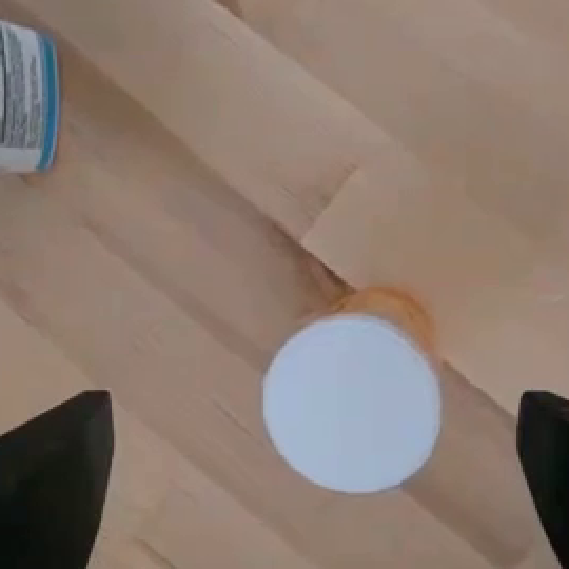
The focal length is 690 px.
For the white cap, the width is 43 mm.
